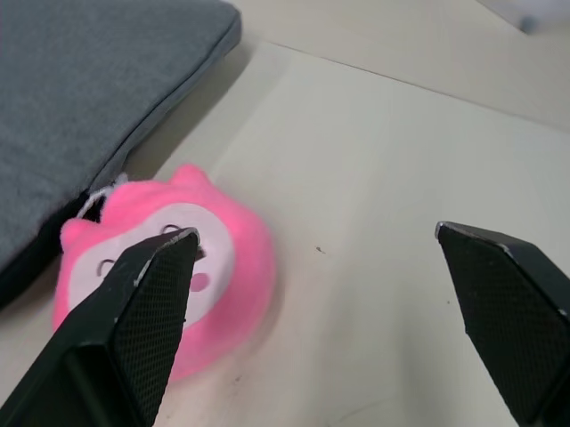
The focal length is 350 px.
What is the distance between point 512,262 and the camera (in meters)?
0.069

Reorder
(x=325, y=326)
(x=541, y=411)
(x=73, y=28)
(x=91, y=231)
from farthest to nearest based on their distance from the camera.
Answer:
(x=73, y=28) > (x=325, y=326) > (x=91, y=231) > (x=541, y=411)

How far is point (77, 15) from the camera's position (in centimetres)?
23.0

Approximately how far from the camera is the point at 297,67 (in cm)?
30.2

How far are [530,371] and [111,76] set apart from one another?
0.752 ft

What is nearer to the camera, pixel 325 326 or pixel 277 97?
pixel 325 326

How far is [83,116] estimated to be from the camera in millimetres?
184

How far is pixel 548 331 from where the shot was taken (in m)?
0.061

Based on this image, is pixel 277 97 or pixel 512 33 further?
pixel 512 33

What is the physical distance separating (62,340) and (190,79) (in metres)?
0.192

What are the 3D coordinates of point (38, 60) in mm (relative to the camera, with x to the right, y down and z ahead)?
(-143, -88, 200)

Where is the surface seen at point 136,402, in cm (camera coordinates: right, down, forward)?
(-2.7, 3.4, 6.3)

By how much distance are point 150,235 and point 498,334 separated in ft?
0.380

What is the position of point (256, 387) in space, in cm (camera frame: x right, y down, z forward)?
(-1.3, 8.0, 16.1)

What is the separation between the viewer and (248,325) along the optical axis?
5.62 inches

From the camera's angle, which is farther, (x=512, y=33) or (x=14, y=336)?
(x=512, y=33)

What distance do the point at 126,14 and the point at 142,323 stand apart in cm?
24.9

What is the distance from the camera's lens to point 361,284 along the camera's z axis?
0.629ft

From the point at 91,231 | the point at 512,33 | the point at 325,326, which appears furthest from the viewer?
the point at 512,33

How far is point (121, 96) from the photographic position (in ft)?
0.640

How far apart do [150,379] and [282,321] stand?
0.380 feet

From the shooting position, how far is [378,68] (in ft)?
1.028

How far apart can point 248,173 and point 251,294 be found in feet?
0.352
